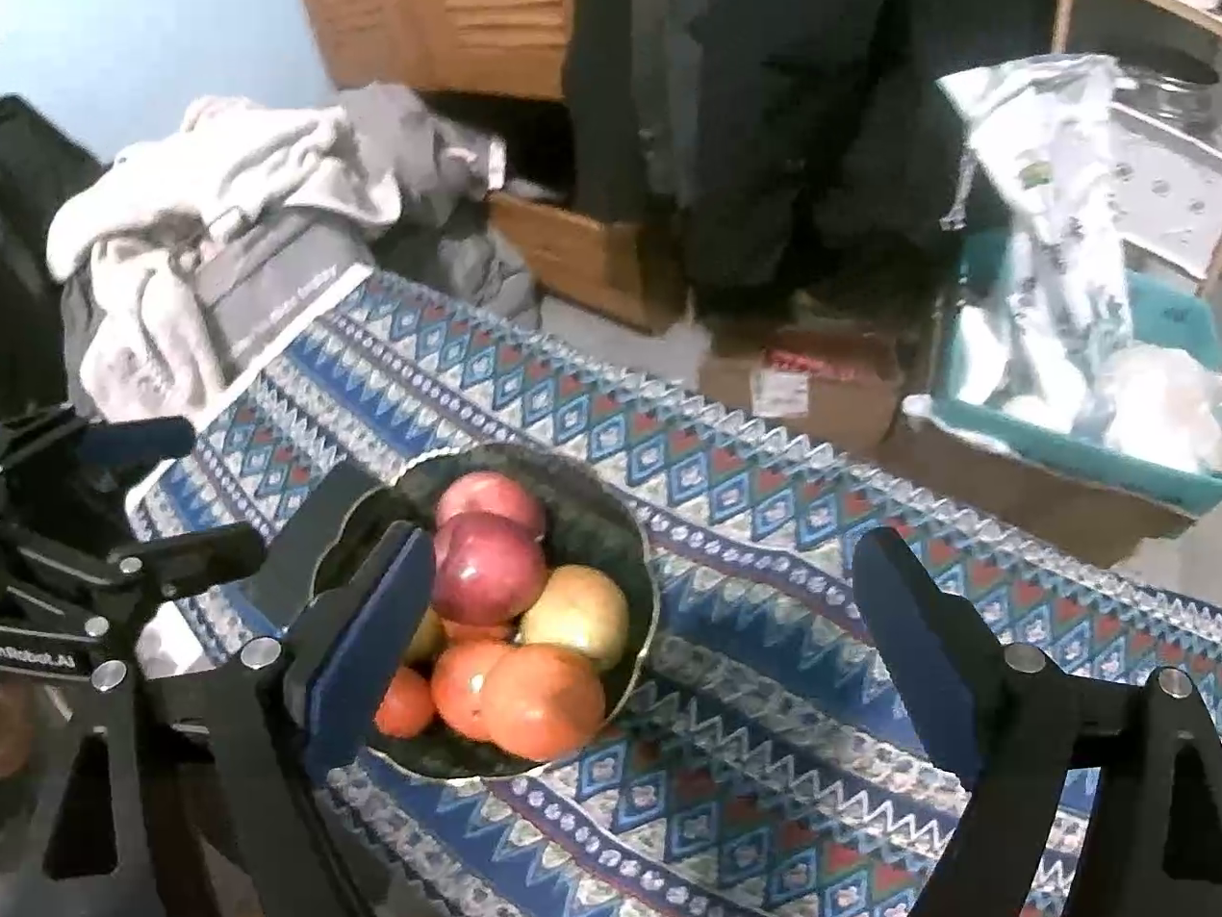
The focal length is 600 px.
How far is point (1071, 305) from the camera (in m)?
0.438
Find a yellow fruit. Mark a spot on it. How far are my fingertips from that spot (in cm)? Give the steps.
Where the fingertips would meet: pixel (648, 539), depth ≈ 12.9 cm
Yellow fruit: pixel (579, 611), depth ≈ 31.5 cm
Ahead = object depth − fingertip depth = 31.5 − 12.9 = 18.6 cm
Right of the fingertips ≈ -3.7 cm
Down from the fingertips ≈ 9.6 cm
Straight-line distance = √(ahead² + right² + down²) = √(18.6² + (-3.7)² + 9.6²) = 21.3 cm
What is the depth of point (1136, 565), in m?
0.507
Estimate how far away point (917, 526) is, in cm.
36.1
